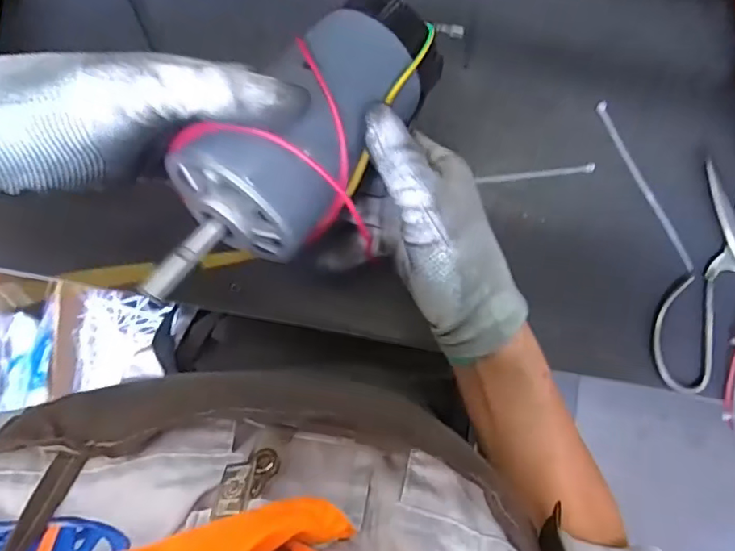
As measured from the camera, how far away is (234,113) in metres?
0.242

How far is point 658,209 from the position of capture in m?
0.386

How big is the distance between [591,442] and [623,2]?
1107 millimetres

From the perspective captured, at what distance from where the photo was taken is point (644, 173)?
1.282 ft

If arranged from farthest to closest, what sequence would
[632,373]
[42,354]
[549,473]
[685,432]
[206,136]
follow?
[685,432]
[42,354]
[632,373]
[549,473]
[206,136]

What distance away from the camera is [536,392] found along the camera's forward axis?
0.948ft

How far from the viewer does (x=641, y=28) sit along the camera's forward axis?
38.8cm

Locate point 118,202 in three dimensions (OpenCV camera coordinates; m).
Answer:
(-0.168, -0.051, 0.395)

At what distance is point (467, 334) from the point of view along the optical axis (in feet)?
0.918

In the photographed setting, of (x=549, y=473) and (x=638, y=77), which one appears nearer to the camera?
(x=549, y=473)

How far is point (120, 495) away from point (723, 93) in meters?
0.472

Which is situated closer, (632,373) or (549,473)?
(549,473)

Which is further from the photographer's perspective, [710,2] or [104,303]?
[104,303]

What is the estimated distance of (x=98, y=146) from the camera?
9.58 inches

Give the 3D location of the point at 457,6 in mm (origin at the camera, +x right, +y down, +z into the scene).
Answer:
(71, -207, 394)

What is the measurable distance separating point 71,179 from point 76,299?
64.9 centimetres

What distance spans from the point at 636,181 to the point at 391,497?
309 mm

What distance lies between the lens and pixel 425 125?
0.388 meters

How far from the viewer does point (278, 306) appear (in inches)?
15.46

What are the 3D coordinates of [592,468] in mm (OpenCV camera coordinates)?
(141, 120, 313)

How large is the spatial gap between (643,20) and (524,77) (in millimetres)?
108

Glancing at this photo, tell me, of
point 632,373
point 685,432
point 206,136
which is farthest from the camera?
point 685,432

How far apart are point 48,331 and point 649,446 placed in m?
1.192
